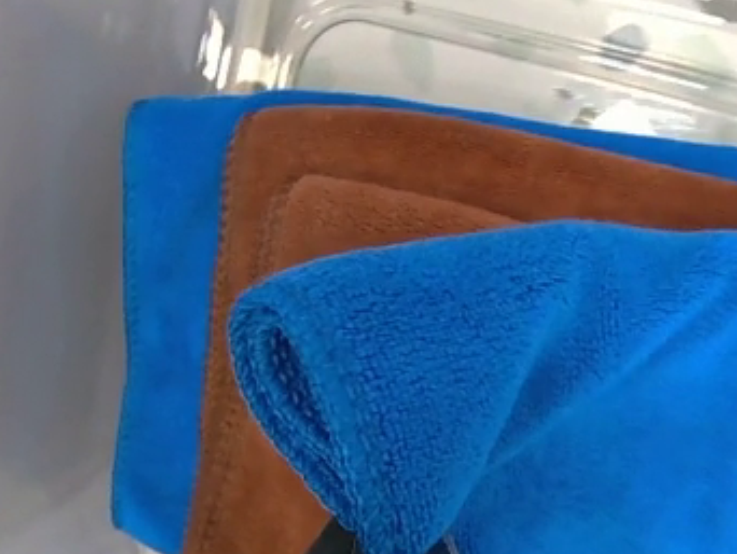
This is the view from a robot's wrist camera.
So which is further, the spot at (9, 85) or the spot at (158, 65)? The spot at (158, 65)
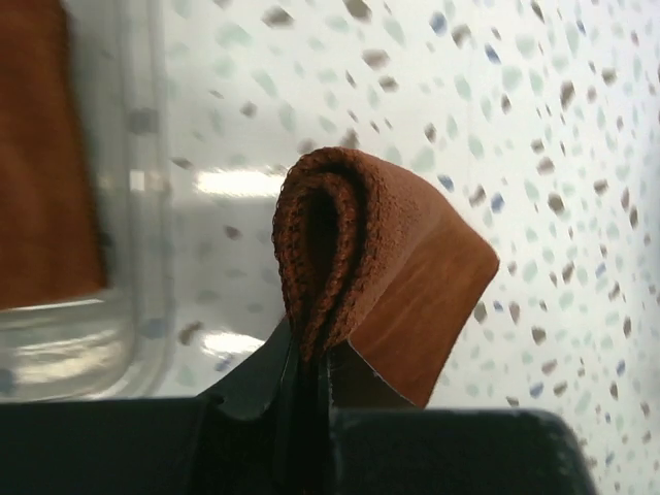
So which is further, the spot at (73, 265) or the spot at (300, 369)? The spot at (73, 265)
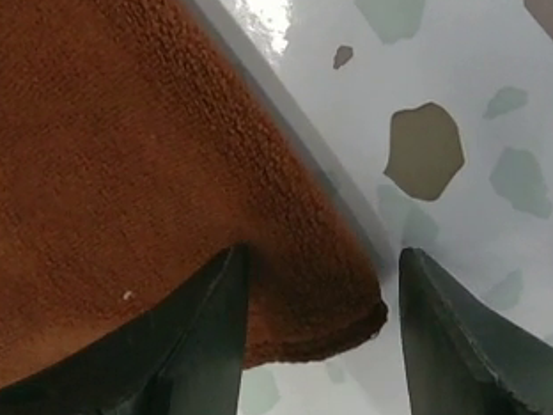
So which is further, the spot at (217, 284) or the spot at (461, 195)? The spot at (461, 195)
